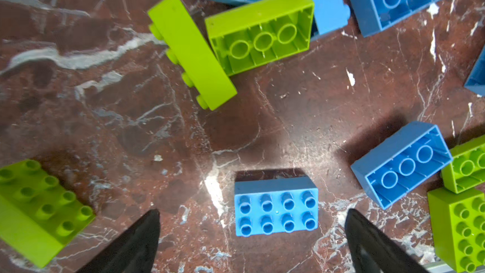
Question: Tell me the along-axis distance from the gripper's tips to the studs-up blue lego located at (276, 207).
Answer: It's 4 centimeters.

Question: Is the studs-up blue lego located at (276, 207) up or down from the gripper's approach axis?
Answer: Go down.

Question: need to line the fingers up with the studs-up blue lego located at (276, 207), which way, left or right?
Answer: Going by the photo, right.

